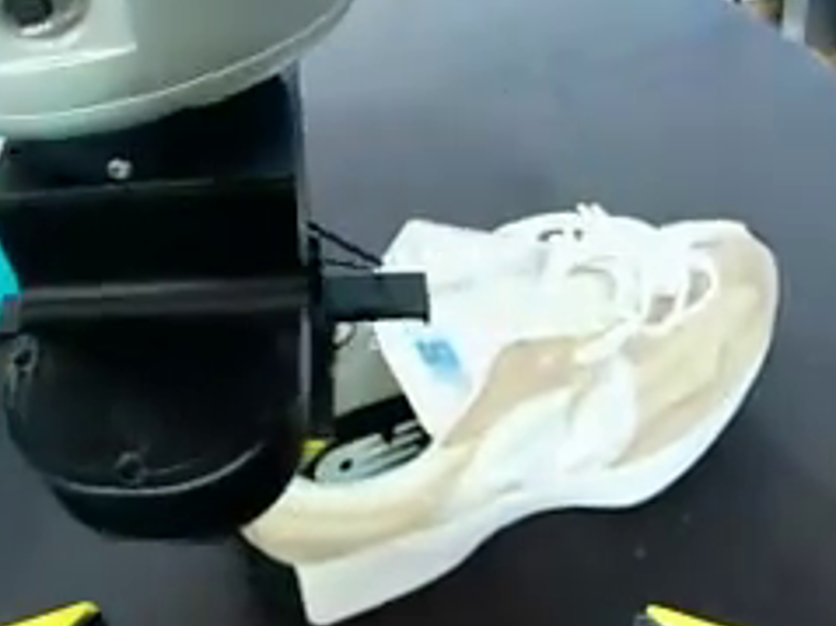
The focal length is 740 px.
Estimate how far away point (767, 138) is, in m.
0.474
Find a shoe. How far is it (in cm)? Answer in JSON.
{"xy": [585, 354], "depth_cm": 28.0}
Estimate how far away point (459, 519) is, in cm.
28.9
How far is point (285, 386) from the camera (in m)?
0.152
